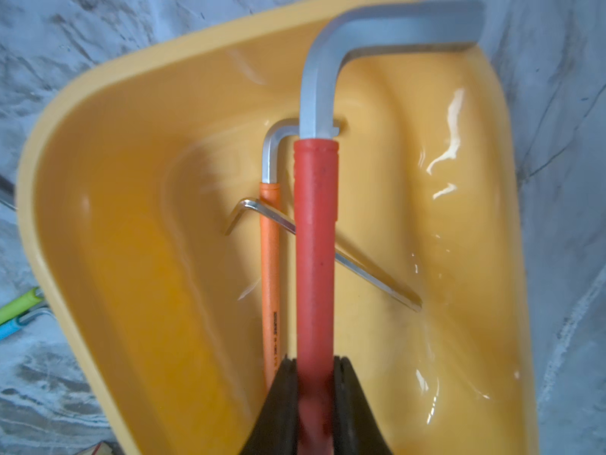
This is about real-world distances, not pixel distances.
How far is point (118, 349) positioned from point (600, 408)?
0.327m

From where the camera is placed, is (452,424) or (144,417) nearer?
(144,417)

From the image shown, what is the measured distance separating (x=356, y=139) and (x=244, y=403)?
17.2 centimetres

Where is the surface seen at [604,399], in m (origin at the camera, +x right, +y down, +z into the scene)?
(0.233, 0.124, 0.184)

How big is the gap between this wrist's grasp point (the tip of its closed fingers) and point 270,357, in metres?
0.074

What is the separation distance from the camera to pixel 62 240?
9.3 centimetres

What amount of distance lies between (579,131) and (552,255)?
2.89 inches

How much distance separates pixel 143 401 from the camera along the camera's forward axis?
0.376ft

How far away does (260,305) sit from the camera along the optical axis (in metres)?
0.161

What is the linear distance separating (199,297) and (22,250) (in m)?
0.104

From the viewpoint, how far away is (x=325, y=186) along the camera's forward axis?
0.072m

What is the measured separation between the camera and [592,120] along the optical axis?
144mm

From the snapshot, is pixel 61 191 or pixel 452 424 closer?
pixel 61 191

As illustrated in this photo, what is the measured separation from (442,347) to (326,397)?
11.8 centimetres

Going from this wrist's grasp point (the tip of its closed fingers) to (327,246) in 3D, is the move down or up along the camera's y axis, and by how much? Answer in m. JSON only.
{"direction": "up", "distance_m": 0.045}

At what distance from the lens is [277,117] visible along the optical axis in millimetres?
135

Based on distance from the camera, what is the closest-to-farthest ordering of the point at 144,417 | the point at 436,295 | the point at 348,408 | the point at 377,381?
the point at 348,408 → the point at 144,417 → the point at 436,295 → the point at 377,381

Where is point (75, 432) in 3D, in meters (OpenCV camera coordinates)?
(-0.154, 0.129, 0.182)

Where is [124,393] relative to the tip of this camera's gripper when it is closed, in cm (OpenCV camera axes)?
(-7.8, 1.2, 1.2)

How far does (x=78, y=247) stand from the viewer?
0.322 feet

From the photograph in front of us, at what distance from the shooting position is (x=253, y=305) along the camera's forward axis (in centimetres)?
16.1

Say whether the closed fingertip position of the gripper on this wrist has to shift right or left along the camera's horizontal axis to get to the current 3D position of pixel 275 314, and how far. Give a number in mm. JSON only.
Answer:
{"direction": "left", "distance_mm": 22}

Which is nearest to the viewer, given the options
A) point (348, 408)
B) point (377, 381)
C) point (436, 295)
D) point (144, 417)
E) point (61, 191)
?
point (348, 408)

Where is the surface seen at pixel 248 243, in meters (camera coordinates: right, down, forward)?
(-0.032, 0.009, 0.153)

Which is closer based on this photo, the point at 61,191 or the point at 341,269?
the point at 61,191

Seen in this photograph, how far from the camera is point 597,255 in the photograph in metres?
0.161

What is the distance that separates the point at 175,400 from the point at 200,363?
0.072ft
